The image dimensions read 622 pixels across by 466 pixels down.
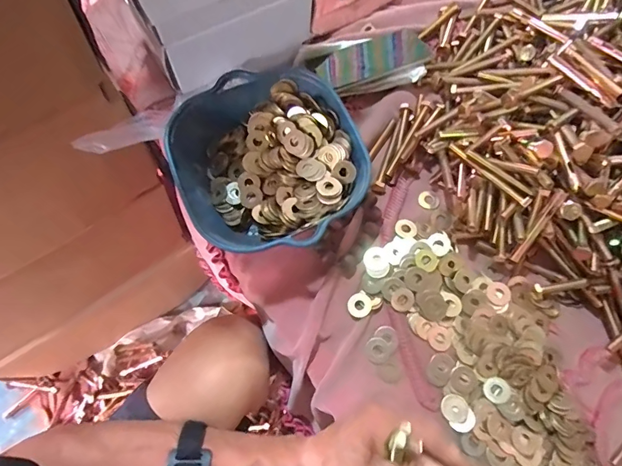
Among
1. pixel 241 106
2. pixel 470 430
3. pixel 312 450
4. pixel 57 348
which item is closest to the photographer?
pixel 312 450

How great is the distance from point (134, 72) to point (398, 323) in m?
0.436

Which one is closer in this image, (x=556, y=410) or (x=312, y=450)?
(x=312, y=450)

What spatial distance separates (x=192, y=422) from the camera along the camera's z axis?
0.387 metres

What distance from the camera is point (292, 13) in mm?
468

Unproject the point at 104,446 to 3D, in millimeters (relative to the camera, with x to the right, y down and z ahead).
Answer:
(-170, 176, 341)

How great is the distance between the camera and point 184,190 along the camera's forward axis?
42.4 cm

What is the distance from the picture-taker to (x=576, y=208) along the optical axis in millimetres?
401

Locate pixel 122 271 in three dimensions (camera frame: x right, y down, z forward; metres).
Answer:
(-0.304, 0.061, 0.665)

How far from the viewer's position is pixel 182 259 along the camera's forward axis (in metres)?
0.763

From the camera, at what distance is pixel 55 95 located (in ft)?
1.166

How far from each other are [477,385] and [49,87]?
0.472 metres

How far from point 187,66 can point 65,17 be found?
0.153 meters

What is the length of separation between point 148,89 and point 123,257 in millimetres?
265

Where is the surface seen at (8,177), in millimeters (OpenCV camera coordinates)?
(-291, -54, 398)

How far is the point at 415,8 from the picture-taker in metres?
0.577

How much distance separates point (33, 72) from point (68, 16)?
50 millimetres

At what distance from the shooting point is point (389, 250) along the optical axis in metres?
0.449

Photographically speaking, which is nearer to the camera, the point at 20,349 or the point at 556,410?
the point at 556,410

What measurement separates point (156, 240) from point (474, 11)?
0.583 m

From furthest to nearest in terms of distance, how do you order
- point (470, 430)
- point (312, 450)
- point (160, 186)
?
point (160, 186), point (470, 430), point (312, 450)

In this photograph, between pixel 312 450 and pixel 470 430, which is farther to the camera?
pixel 470 430

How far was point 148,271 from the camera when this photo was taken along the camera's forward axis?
71.9 cm
